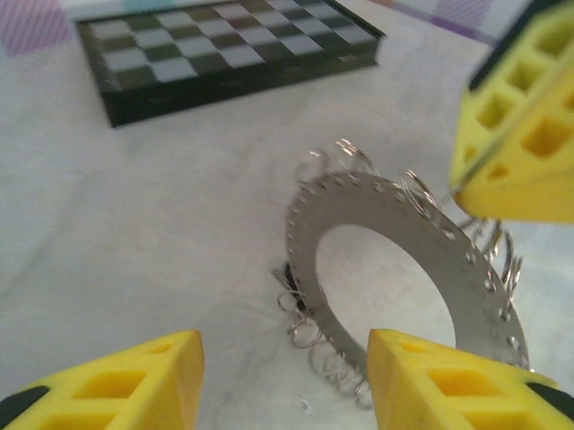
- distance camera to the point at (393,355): 7.5 cm
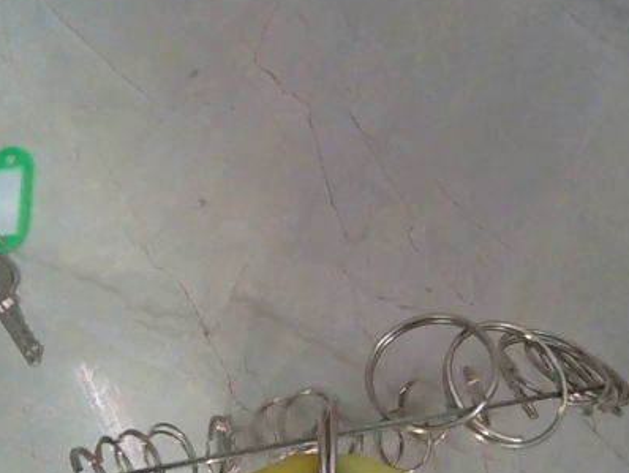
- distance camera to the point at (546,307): 22.9 cm
